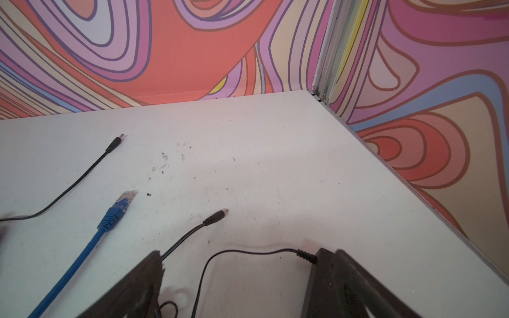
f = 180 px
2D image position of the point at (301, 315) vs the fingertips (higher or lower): lower
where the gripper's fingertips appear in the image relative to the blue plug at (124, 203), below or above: below
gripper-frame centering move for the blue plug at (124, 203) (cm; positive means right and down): (-13.1, 4.3)
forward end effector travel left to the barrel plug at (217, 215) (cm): 7.7
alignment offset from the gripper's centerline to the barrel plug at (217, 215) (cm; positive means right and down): (-2.5, 4.3)
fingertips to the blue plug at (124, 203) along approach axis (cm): 9.5
